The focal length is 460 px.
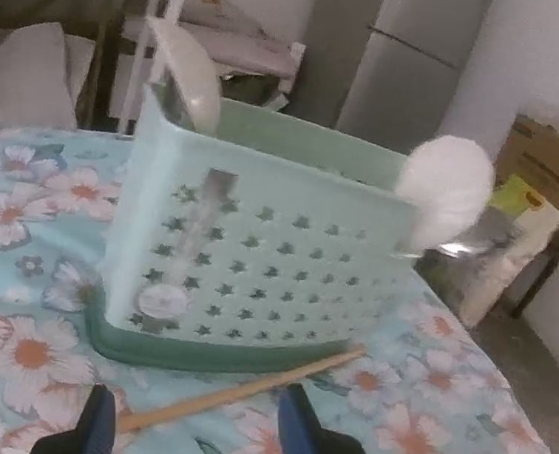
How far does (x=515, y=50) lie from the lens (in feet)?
6.241

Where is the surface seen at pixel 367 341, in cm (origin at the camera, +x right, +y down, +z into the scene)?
(7.0, 8.5, 33.8)

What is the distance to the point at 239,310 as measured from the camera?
239 millimetres

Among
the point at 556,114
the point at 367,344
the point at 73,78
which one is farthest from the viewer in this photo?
the point at 556,114

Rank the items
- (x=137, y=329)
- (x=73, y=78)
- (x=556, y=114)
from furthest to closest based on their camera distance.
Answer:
(x=556, y=114), (x=73, y=78), (x=137, y=329)

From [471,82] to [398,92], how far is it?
458mm

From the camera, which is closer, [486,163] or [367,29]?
[486,163]

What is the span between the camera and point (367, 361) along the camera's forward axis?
1.047 ft

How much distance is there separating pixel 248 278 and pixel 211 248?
2.9 cm

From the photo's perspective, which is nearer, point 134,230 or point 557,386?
point 134,230

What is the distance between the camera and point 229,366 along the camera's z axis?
0.254 meters

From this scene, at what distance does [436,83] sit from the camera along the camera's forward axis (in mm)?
2126

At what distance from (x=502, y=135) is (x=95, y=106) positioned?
5.942 ft

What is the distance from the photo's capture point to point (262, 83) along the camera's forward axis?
2159 mm

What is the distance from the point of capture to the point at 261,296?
23.8 cm

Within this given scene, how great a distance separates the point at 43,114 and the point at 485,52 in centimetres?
205.8

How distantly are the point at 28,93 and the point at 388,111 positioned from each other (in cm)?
156.9

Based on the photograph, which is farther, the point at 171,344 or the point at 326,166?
the point at 326,166

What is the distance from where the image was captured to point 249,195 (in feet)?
0.637

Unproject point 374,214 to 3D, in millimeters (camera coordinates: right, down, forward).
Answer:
(48, -7, 224)

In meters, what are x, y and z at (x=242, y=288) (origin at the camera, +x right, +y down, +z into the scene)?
(-0.019, 0.031, 0.230)

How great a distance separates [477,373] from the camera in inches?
13.98

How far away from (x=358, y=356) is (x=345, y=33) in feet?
6.626
